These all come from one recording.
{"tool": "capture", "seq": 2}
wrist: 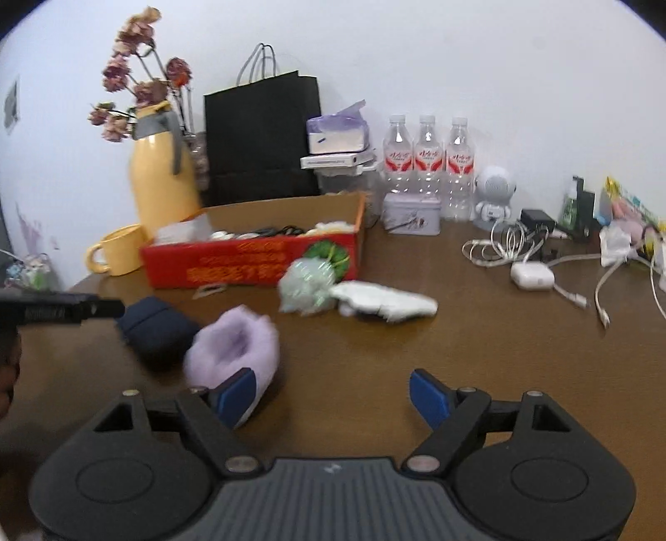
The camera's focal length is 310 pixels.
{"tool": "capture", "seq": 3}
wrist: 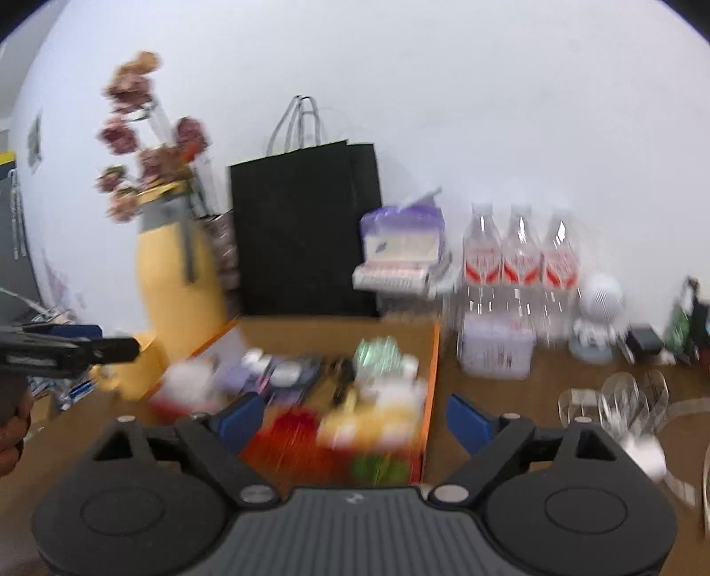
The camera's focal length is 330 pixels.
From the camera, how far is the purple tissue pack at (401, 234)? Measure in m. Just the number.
0.398
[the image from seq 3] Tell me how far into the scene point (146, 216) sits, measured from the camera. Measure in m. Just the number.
0.408
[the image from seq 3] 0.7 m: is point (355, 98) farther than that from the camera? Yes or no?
No
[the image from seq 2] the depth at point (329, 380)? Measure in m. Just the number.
0.246
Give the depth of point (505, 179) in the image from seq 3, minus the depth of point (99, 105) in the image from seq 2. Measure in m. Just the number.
-0.085
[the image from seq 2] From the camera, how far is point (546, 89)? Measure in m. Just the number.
0.408
